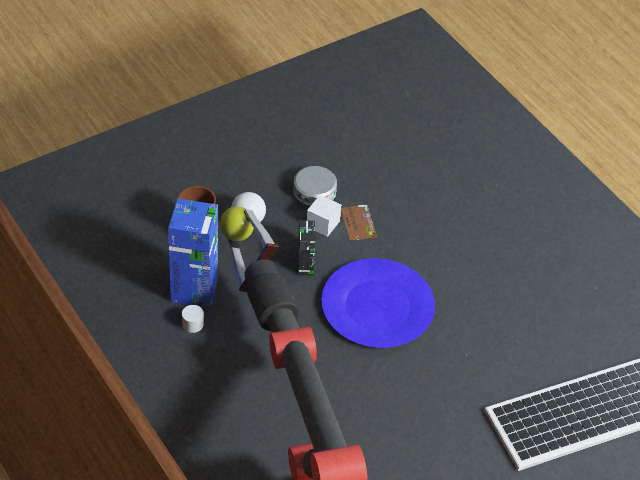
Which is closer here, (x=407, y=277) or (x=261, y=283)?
(x=261, y=283)

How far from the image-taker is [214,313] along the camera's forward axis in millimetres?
2557

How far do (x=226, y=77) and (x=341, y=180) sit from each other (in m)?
1.257

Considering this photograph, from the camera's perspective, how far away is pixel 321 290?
2.607m

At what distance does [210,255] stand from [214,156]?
40.9 centimetres

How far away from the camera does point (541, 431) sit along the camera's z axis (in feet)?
7.896

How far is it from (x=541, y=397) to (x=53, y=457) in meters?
0.878

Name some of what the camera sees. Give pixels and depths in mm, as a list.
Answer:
- box (306, 247): 2575 mm
- keyboard (569, 415): 2432 mm

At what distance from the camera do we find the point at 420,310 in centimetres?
257.5

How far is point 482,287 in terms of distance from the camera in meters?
2.633

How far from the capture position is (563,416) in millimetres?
2430

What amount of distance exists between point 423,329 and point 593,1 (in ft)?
6.757

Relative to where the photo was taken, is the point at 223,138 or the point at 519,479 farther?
the point at 223,138

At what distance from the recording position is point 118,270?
102.81 inches

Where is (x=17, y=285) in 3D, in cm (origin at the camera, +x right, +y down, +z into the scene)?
(-47.5, 7.1, 219.6)

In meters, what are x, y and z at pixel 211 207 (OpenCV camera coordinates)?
(-0.190, -0.057, 2.450)

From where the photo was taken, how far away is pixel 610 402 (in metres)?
2.455

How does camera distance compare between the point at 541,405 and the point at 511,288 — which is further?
the point at 511,288
